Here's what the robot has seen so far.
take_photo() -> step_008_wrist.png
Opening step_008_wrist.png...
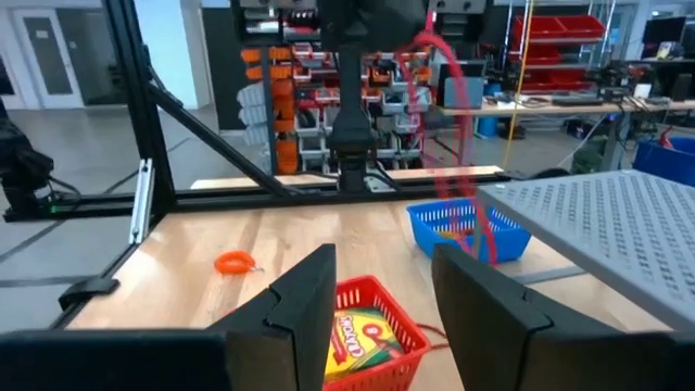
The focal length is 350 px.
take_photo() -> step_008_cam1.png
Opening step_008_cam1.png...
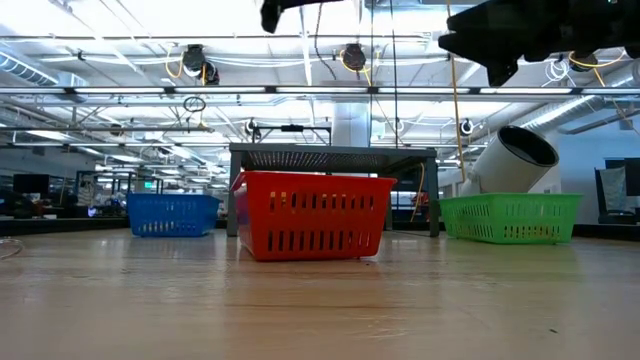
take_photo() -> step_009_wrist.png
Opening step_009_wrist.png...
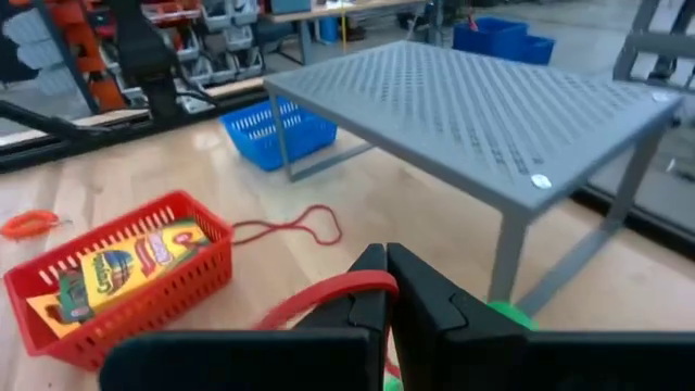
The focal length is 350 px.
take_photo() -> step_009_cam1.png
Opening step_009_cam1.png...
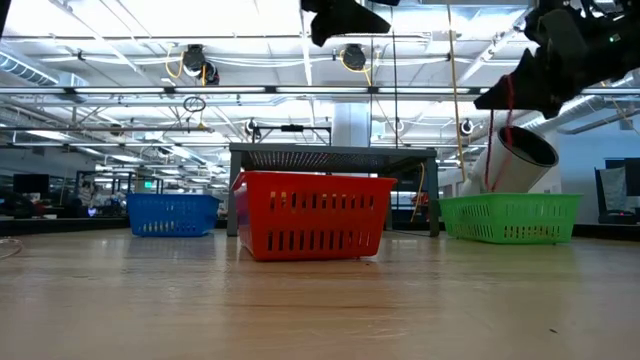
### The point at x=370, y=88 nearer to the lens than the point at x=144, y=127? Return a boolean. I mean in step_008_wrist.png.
false

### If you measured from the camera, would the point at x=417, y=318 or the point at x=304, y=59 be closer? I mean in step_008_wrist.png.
the point at x=417, y=318

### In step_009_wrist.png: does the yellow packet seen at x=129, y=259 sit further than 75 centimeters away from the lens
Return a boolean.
false

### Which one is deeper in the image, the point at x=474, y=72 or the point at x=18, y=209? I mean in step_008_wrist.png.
the point at x=474, y=72

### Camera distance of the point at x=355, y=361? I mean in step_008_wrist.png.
approx. 28 centimeters

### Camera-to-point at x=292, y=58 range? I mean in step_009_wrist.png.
approx. 356 centimeters

